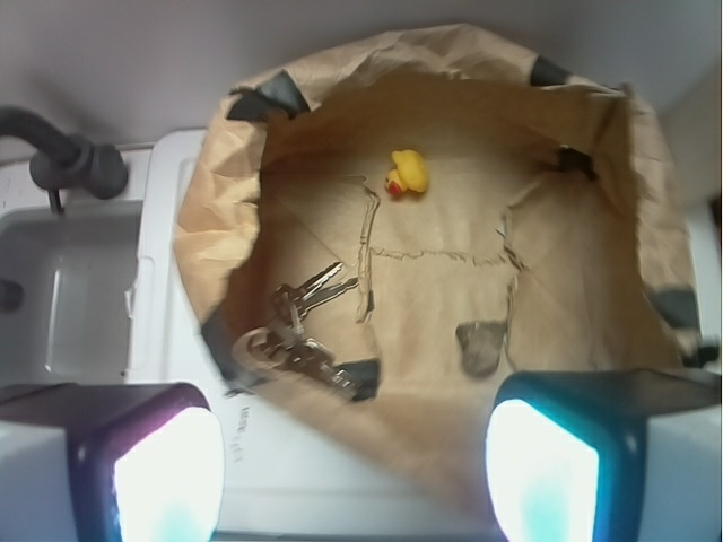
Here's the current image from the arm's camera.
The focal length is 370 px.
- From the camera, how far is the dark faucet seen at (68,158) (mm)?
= 271
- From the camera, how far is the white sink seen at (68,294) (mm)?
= 333
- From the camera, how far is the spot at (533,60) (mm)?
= 187
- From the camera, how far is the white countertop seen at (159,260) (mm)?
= 283
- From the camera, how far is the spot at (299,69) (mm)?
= 187
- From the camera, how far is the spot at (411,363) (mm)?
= 257
